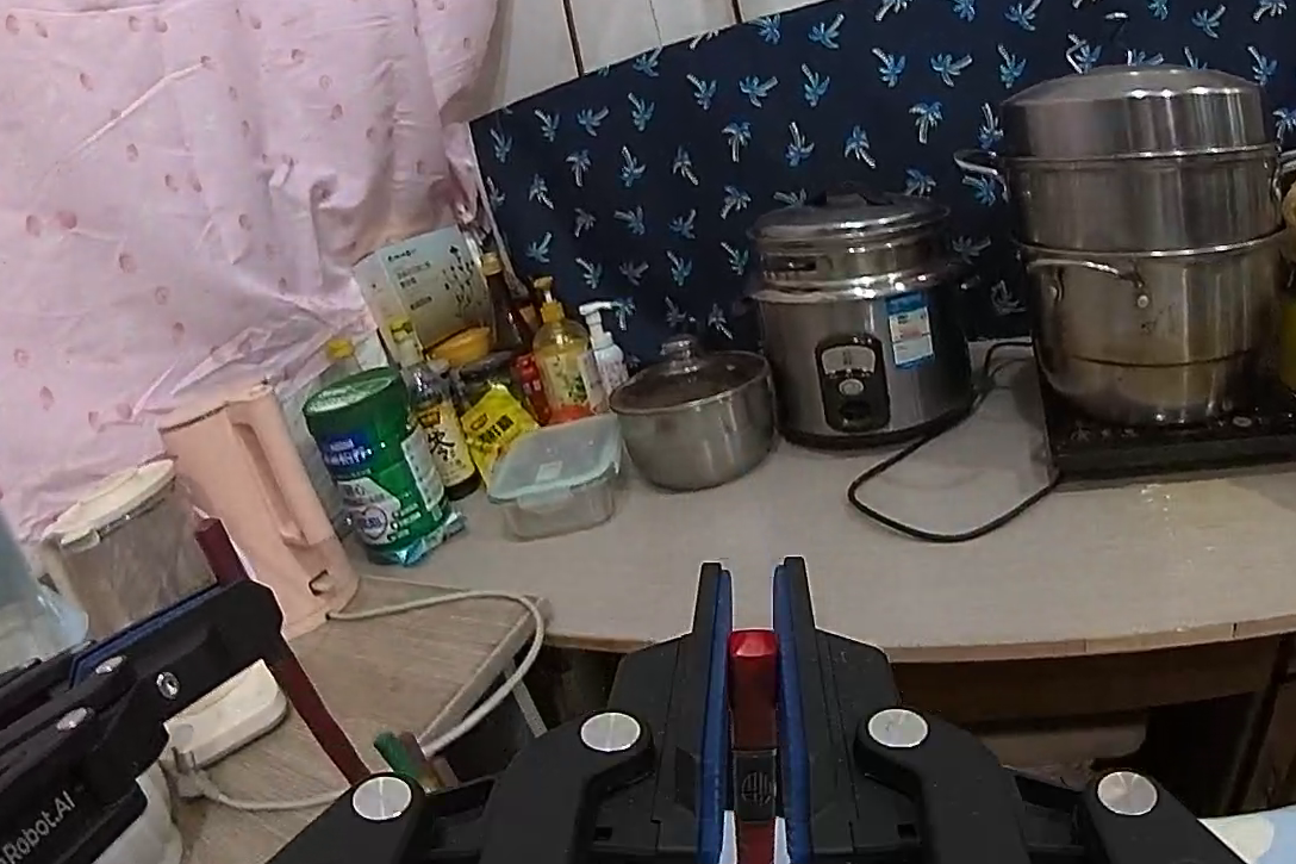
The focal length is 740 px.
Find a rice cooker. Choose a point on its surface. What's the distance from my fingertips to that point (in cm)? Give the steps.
Where the fingertips would meet: at (762, 608), depth ≈ 12.9 cm
Rice cooker: at (859, 279), depth ≈ 76.3 cm
Ahead = object depth - fingertip depth = 76.3 - 12.9 = 63.4 cm
Right of the fingertips ≈ 10.7 cm
Down from the fingertips ≈ -16.8 cm
Distance = √(ahead² + right² + down²) = √(63.4² + 10.7² + (-16.8)²) = 66.5 cm
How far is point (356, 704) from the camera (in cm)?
50.4
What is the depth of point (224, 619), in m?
0.128
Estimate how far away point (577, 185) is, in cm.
112.5
